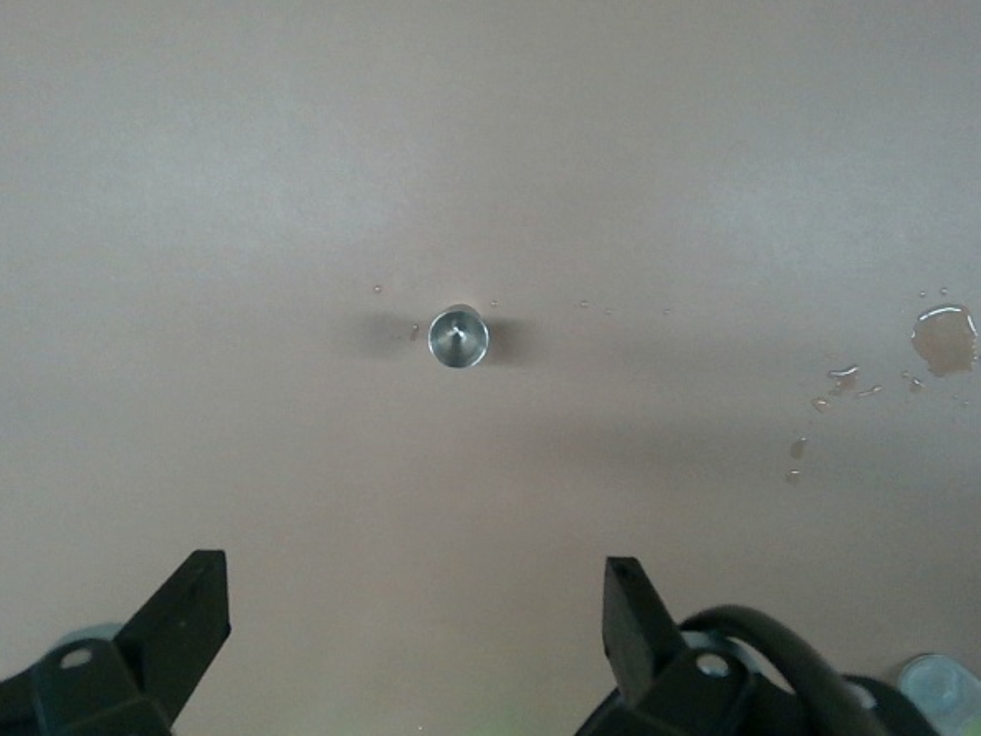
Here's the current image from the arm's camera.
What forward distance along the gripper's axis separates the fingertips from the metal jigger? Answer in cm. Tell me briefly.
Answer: Estimated 36.9 cm.
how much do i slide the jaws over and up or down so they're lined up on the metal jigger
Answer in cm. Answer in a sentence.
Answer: Move 1.3 cm right and 3.8 cm up.
